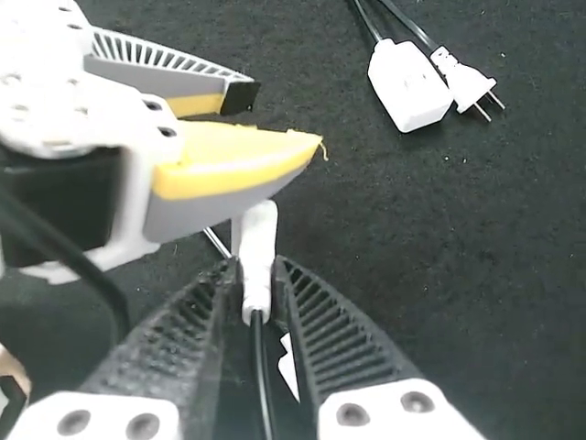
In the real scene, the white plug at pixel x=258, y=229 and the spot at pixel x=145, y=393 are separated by 63 mm, point to point.
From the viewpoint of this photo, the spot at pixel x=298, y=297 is 111 mm away.
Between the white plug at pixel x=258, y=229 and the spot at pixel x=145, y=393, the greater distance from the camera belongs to the white plug at pixel x=258, y=229.
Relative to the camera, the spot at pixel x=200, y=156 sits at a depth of 105 mm.
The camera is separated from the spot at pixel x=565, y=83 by 248 mm.
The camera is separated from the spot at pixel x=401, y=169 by 229 mm.
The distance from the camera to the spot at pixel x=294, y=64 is 254 mm.
